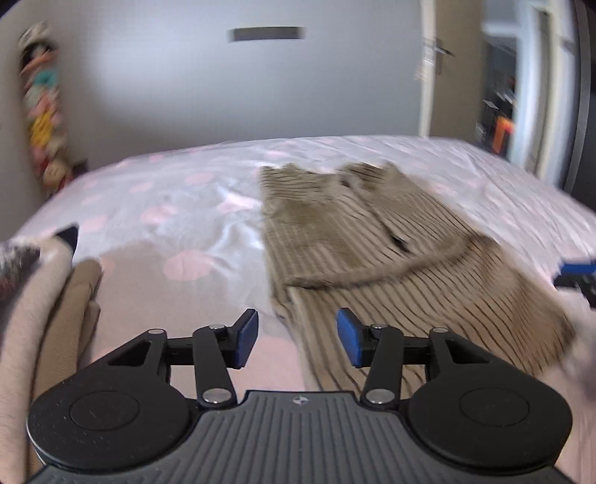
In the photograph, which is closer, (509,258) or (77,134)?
(509,258)

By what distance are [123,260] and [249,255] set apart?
18.8cm

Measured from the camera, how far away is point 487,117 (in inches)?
121.56

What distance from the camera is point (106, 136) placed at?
4.452 feet

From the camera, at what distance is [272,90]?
1.484 meters

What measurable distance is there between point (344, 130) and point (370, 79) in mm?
393

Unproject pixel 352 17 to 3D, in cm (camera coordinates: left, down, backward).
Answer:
(-33.6, -145.3, -127.2)

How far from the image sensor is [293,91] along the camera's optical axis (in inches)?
59.38

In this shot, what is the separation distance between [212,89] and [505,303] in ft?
5.604

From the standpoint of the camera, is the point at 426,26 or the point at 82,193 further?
the point at 426,26

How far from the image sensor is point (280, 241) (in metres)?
0.344

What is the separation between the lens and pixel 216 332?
0.097 metres

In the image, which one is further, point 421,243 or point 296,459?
point 421,243

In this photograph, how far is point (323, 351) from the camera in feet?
0.721

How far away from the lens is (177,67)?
4.168ft

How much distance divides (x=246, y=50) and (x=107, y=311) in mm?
1641

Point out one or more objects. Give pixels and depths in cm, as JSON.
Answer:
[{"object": "open door", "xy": [446, 75], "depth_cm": 139.7}]

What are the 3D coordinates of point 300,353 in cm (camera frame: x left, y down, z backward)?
(-0.2, 9.3, -23.5)
